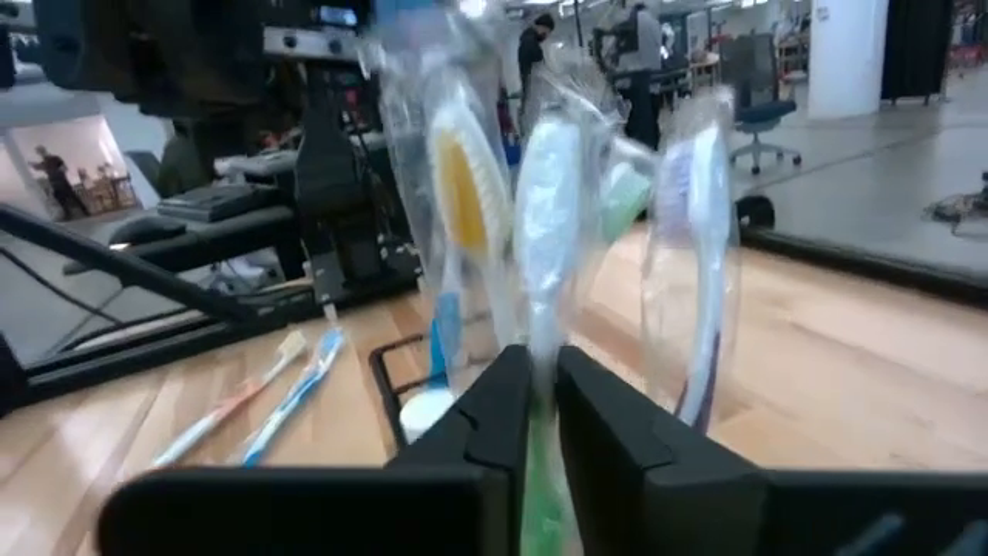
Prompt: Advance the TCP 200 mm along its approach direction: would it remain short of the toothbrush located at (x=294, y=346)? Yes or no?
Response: yes

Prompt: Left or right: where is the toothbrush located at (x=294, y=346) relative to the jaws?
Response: That's left.

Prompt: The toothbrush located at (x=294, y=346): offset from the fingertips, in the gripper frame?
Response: It's 200 mm left, 170 mm down and 324 mm forward in the gripper's frame.

